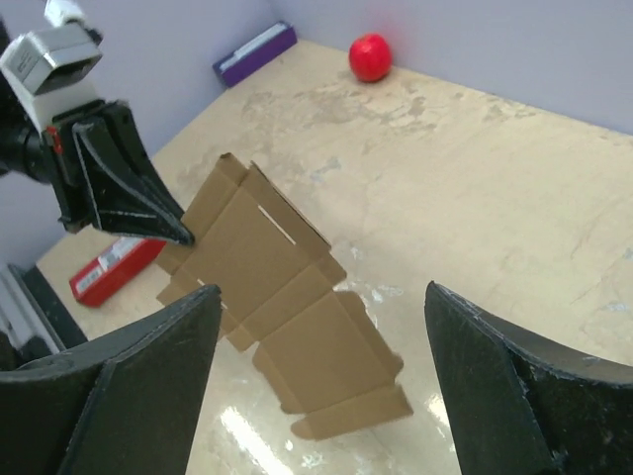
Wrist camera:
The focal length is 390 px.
Straight-line distance, the spot at (x=111, y=86) to the box near (x=297, y=287)? -> Roughly 0.617 meters.
How far away from the viewer does the box near (x=297, y=287) sit? -> Roughly 0.310 meters.
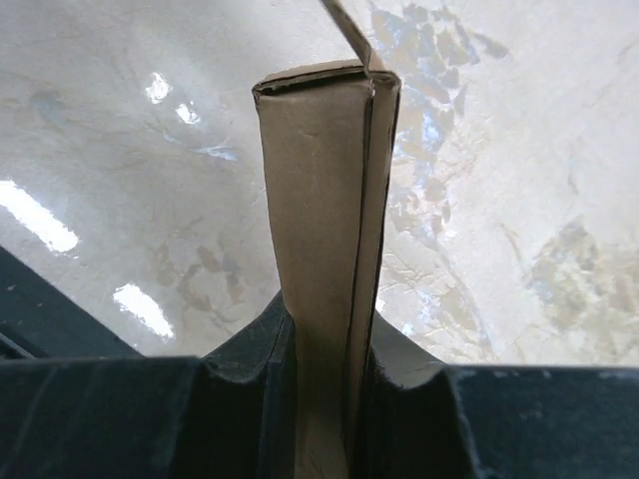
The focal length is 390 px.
Straight-line distance, the paper box near (x=321, y=190) to the tabletop near (x=120, y=150)? -> Roughly 0.188 meters.
How far away from the viewer does the spot at (x=210, y=87) sit? -> Roughly 0.238 meters.
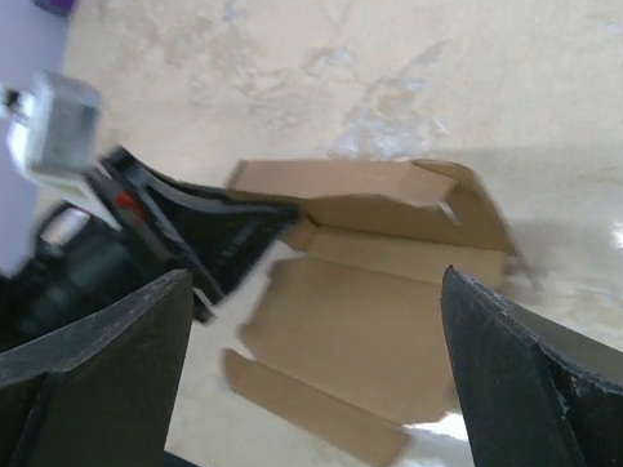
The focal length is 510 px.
Straight-line distance, the spot at (x=17, y=432) to the spot at (x=379, y=208)? -> Roughly 0.220 meters.
How far away from the viewer does the paper box near (x=347, y=347) sit? -> Roughly 0.307 meters.
